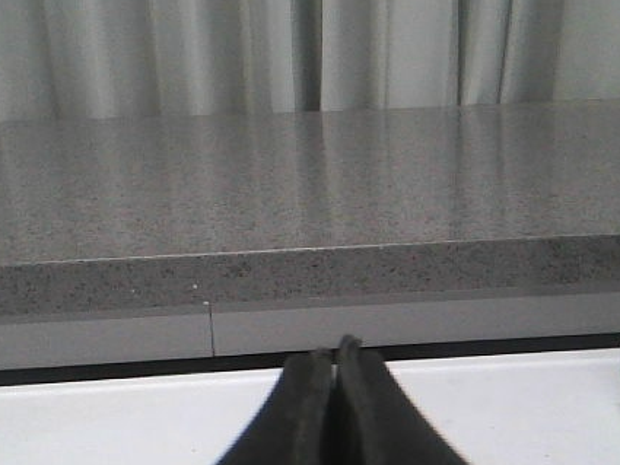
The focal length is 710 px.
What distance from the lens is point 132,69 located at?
3.716 feet

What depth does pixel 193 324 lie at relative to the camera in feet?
1.756

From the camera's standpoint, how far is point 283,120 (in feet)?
3.535

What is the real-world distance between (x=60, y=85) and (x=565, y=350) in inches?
35.58

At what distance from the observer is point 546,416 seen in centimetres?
46.7

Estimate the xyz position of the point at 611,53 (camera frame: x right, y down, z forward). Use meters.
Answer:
(0.492, -0.292, 1.159)

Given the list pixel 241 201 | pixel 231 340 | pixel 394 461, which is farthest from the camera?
pixel 241 201

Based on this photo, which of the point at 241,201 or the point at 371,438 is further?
the point at 241,201

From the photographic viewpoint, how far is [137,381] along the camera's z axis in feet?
1.760

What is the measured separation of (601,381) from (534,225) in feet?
0.401

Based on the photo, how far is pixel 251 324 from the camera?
1.763 feet

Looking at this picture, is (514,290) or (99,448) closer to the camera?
(99,448)

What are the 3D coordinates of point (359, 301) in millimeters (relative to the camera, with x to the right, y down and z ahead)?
(37, 51, 530)

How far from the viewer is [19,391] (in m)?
0.530

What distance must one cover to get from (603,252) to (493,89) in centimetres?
66.8

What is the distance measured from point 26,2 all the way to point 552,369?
949 millimetres

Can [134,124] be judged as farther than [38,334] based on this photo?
Yes

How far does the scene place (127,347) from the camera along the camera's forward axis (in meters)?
0.542

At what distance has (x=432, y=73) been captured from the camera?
111.4 centimetres

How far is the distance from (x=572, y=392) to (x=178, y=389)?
278mm

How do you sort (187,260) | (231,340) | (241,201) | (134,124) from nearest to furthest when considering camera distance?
(187,260) → (231,340) → (241,201) → (134,124)

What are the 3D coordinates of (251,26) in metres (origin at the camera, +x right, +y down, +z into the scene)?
(-0.091, -0.320, 1.122)

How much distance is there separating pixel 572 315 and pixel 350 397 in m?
0.484
